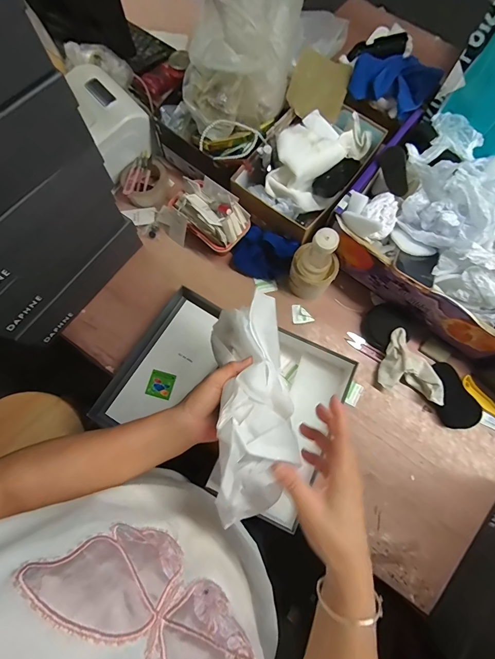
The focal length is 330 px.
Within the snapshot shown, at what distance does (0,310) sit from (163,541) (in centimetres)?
43.2

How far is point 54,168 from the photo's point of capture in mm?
433

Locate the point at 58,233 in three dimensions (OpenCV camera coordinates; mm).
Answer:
(-292, -148, 511)

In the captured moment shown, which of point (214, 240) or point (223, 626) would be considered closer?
point (223, 626)

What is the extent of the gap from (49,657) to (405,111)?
33.85 inches

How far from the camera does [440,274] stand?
565 mm

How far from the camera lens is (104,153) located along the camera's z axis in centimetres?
65.6

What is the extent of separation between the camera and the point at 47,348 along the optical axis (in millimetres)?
1674

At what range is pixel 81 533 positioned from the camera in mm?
251

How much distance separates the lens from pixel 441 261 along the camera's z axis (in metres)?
0.574

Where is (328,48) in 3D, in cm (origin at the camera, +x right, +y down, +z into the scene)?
(17.3, -60.0, 70.6)

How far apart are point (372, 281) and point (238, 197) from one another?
31.7 centimetres

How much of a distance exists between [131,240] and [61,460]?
45.8 centimetres

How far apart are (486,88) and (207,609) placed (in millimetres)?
804

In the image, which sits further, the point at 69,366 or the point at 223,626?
the point at 69,366

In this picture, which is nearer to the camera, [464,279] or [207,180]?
[464,279]

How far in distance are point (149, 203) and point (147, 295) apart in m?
0.210

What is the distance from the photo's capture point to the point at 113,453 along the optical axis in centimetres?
37.6

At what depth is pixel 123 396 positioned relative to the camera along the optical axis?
637mm

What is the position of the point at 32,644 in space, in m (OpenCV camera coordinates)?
(-0.118, 0.173, 0.181)

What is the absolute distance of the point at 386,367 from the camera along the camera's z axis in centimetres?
63.6

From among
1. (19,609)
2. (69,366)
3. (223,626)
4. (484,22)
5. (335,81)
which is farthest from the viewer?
(69,366)

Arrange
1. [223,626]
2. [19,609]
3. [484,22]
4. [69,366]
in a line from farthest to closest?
[69,366] → [484,22] → [223,626] → [19,609]
